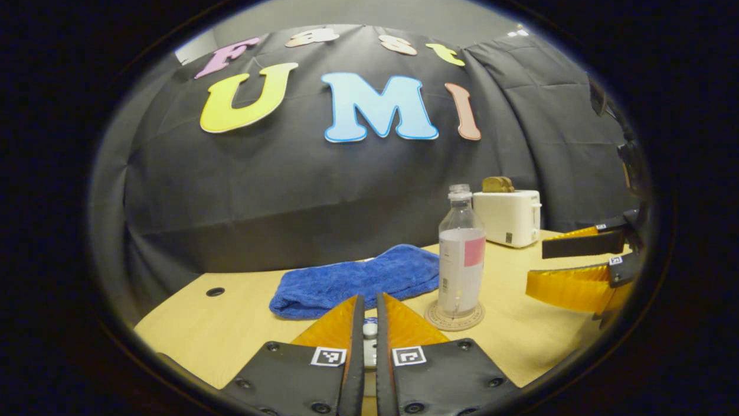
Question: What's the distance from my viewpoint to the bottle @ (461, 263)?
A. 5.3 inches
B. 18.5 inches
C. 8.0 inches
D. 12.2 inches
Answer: C

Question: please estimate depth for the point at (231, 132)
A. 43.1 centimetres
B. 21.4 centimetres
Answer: A

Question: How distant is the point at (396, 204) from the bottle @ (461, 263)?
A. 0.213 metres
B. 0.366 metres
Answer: B

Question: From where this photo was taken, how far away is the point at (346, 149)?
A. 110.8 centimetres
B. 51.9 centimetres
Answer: B

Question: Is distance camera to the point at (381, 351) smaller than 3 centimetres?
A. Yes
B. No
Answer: B

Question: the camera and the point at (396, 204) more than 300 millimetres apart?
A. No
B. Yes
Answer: B

